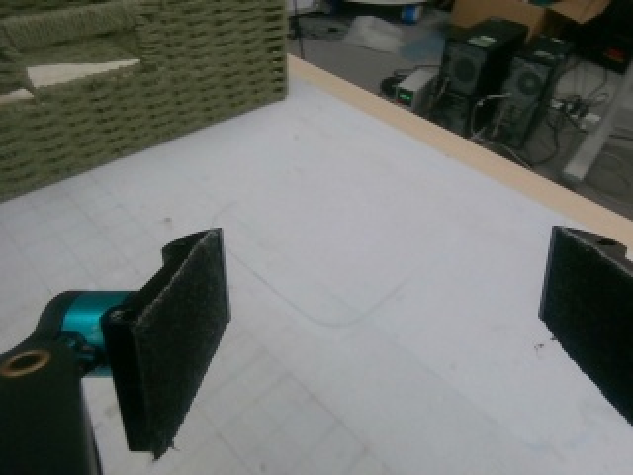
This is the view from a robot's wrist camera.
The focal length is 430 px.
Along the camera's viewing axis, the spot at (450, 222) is 343 millimeters out.
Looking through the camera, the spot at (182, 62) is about 378 millimeters away.
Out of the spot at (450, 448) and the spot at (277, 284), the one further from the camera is the spot at (277, 284).
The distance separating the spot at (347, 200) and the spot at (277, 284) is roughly 104 millimeters.
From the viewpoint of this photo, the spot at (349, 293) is 288 millimeters away.
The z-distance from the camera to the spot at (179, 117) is 401 millimeters.
